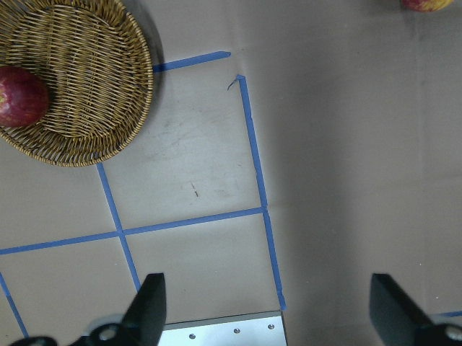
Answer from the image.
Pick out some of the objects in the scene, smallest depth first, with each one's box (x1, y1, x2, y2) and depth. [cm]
- red apple: [0, 66, 49, 127], 41.8 cm
- brown wicker basket: [0, 0, 154, 167], 45.9 cm
- silver metal plate: [159, 311, 287, 346], 58.1 cm

